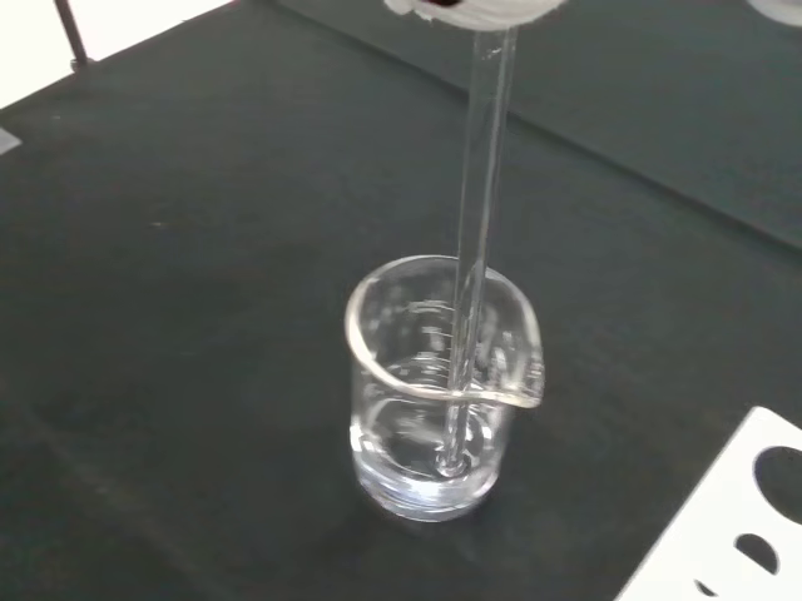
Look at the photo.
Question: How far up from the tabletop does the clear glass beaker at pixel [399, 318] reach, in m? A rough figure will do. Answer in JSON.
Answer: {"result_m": 0.10}

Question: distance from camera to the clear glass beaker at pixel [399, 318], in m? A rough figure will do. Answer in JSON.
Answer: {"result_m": 0.31}

